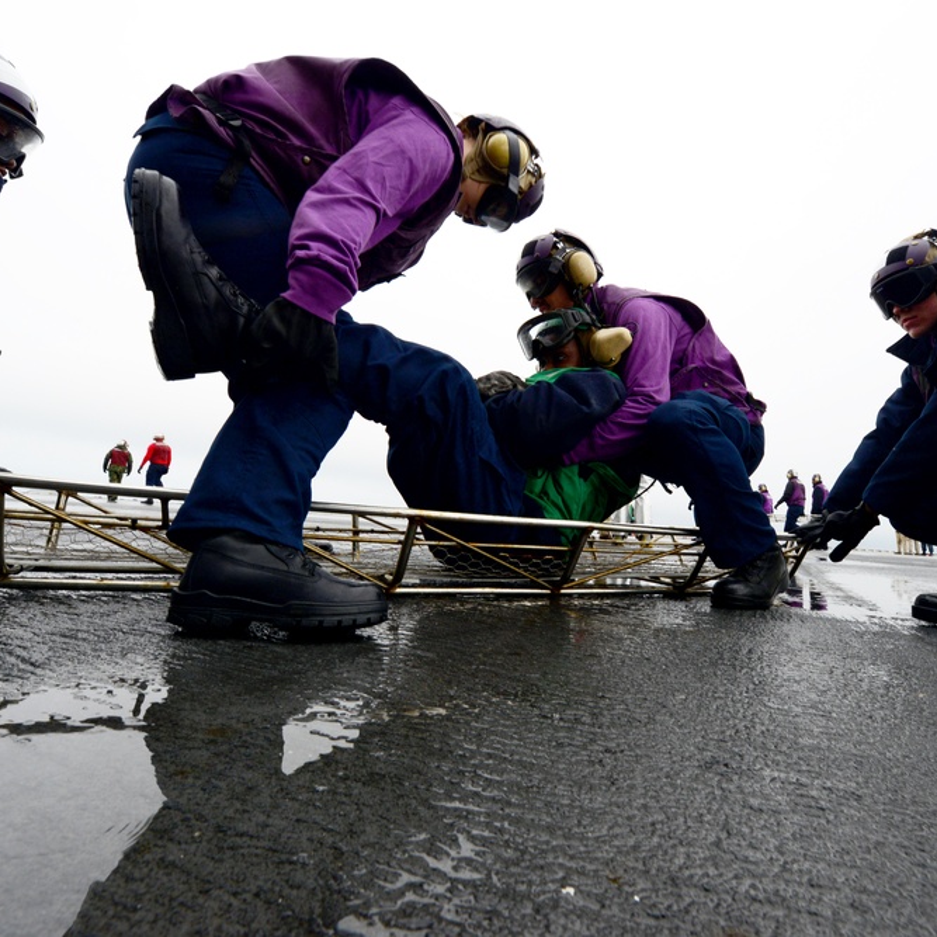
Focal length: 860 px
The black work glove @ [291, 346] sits 1213mm from the camera.
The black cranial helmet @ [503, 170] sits 1730mm from the camera.
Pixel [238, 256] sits 1335mm from the camera.
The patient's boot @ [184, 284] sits 1239mm from the camera.
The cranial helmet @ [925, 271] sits 2130mm from the camera.
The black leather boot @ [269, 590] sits 1180mm from the camera.
